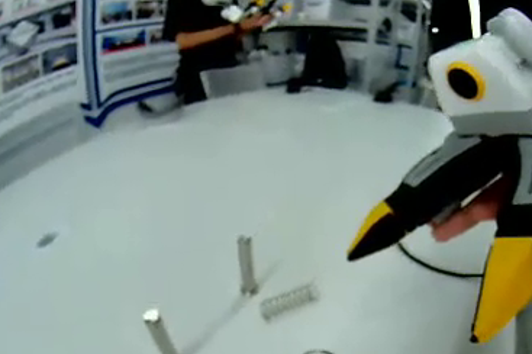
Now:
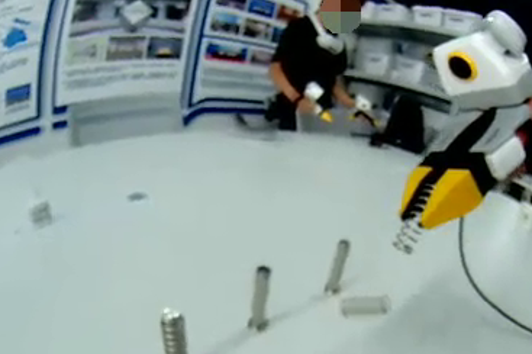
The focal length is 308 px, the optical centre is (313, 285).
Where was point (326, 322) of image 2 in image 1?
[250, 332]
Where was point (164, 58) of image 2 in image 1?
[62, 68]
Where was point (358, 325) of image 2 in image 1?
[286, 325]
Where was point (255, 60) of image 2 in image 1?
[155, 39]
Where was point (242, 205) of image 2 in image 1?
[148, 211]
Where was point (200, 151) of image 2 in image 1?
[107, 157]
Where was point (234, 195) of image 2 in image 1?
[139, 201]
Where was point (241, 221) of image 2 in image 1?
[147, 232]
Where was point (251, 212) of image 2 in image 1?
[157, 217]
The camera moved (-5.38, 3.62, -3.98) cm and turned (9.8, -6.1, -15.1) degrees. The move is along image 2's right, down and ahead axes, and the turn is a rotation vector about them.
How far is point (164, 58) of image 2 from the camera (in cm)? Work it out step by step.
Match in image 1: (62, 68)
Lens distortion: too large to triangulate
Depth ≈ 146.5 cm
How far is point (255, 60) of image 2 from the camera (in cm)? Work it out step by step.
Match in image 1: (155, 39)
Lens distortion: too large to triangulate
Depth ≈ 195.4 cm
